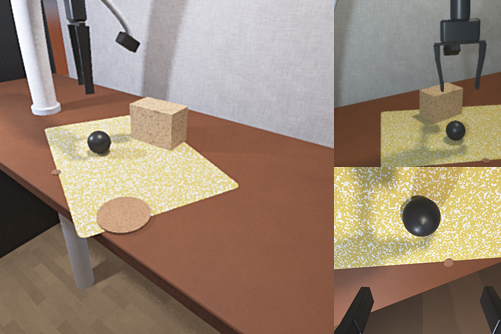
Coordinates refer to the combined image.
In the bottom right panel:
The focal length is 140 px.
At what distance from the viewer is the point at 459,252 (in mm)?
283

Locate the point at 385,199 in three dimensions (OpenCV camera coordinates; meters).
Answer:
(-0.050, -0.080, 0.229)

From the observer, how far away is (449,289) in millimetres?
743

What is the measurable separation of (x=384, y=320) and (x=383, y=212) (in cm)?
73.6

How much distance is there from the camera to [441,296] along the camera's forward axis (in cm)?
73.2

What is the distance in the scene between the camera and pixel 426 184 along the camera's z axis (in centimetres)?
21.6

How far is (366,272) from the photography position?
0.312m

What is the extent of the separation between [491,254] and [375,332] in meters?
0.750

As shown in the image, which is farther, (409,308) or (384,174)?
(409,308)

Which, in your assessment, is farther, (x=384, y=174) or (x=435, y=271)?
(x=435, y=271)

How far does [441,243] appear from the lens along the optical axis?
271 mm

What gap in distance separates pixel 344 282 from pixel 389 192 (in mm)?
226

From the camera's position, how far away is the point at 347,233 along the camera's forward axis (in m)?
0.262

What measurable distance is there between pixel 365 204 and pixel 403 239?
8.5cm

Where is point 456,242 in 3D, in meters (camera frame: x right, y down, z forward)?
(0.073, -0.016, 0.269)

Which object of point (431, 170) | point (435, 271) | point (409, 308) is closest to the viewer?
point (431, 170)

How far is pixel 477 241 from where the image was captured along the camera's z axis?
0.879 feet
